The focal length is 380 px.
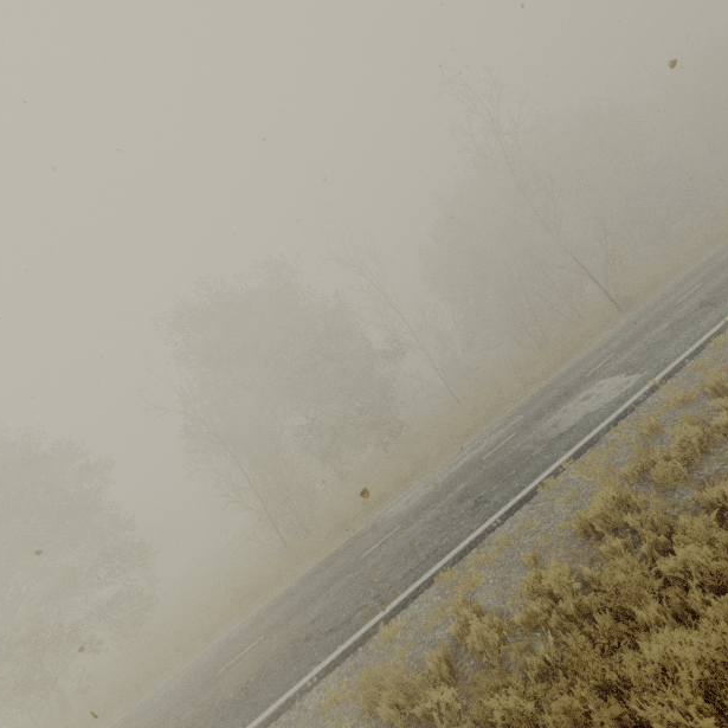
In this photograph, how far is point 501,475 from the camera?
416 inches

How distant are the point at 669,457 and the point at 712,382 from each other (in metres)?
2.23

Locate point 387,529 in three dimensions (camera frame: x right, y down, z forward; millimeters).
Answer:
(780, 5438, 12511)

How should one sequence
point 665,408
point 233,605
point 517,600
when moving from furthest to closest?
point 233,605, point 665,408, point 517,600

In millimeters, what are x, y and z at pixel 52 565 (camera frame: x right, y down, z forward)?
(-18666, 12069, 22808)

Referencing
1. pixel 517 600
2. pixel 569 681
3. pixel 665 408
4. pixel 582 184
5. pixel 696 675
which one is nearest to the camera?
pixel 696 675

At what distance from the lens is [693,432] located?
631 centimetres

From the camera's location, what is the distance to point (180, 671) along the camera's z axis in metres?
13.5

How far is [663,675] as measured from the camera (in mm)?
3725

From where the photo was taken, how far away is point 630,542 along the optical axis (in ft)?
18.2

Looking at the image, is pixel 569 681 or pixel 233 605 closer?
pixel 569 681

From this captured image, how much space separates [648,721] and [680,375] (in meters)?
8.48

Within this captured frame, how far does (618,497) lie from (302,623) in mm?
8392

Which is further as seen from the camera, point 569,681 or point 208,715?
point 208,715

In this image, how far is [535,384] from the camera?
737 inches

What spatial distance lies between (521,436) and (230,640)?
11821mm

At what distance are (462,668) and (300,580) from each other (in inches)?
385

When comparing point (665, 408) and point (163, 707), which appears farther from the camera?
point (163, 707)

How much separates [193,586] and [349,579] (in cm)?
2771

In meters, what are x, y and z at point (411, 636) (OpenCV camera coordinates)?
(0.88, 5.05, 7.10)

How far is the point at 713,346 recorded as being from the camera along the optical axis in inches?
382
